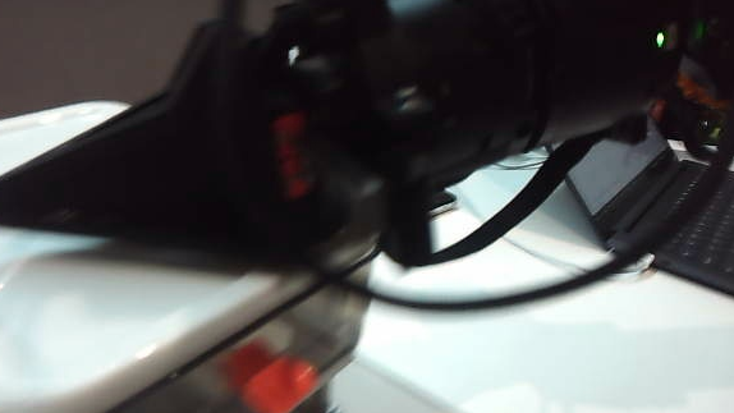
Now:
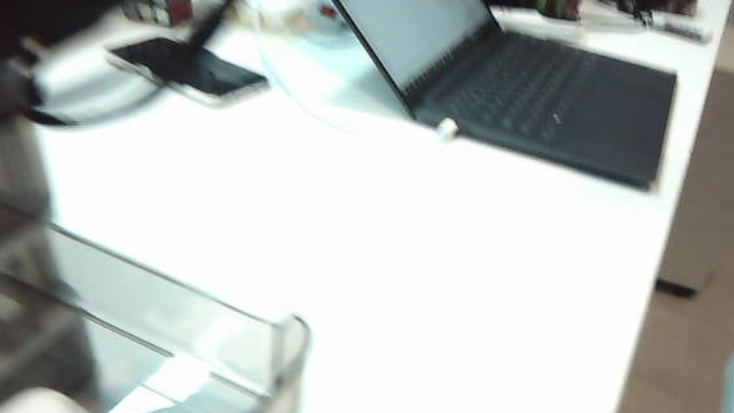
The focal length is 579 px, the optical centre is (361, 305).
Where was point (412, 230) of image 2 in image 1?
[620, 368]
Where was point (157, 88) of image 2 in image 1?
hidden
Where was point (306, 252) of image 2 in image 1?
[514, 380]
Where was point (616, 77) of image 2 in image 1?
out of view
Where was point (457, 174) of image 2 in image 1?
[657, 310]
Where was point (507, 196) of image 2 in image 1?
[716, 339]
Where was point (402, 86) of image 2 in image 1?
[595, 216]
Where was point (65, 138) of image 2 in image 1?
hidden
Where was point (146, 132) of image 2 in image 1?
hidden
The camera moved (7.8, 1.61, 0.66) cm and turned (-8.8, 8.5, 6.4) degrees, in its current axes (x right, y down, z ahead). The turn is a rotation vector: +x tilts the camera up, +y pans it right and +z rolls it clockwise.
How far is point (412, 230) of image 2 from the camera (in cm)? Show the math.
Match in image 1: (620, 368)
Lens distortion: small
Corrected for the turn = (620, 368) rotated by (8.8, -8.5, -6.4) degrees = (523, 255)
Shift in x = 523 - 412 = 111 px
Pixels from centre = 523 - 361 = 162 px
Depth = (focal length · move right - pixels from centre · move ahead) / shift = (579 · 7.8 - 162 · 0.66) / 111 = (4516.2 - 106.92) / 111 = 4409.28 / 111 = 39.7 cm
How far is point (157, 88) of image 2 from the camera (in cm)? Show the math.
Match in image 1: hidden, so can't triangulate
Depth by eye ≈ 50.9 cm
